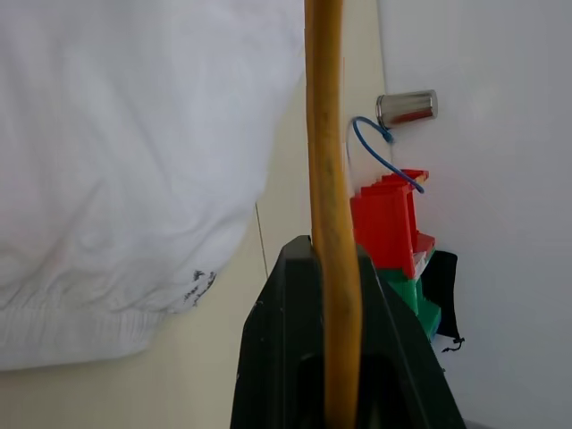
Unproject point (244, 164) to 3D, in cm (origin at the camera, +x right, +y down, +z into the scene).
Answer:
(-2.9, -3.7, 26.5)

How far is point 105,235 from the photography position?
17.1cm

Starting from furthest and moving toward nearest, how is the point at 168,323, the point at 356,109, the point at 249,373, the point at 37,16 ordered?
1. the point at 356,109
2. the point at 168,323
3. the point at 37,16
4. the point at 249,373

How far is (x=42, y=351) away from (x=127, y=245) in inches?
2.31

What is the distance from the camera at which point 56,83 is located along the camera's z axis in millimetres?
151

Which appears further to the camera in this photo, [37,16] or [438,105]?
[438,105]

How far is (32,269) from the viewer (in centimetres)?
14.7

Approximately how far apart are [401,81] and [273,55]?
35.9 cm

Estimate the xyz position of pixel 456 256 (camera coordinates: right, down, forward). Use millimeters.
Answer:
(300, 75, 608)

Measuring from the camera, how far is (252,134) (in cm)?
27.7

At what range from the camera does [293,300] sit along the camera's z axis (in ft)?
0.21

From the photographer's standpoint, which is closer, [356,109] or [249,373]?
[249,373]

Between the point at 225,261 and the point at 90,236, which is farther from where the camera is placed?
the point at 225,261

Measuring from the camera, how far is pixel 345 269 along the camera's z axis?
0.06 m

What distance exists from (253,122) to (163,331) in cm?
16.5

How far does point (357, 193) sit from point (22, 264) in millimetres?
416

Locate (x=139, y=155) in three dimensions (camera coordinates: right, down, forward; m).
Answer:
(-0.076, -0.031, 0.187)

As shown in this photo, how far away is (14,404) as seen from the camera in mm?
152

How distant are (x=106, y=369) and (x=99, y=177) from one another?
104mm

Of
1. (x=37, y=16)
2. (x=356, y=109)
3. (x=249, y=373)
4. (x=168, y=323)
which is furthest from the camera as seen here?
(x=356, y=109)

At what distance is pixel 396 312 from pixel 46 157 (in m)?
0.15

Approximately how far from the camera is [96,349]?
0.17 metres

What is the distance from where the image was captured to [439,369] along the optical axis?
0.06 m
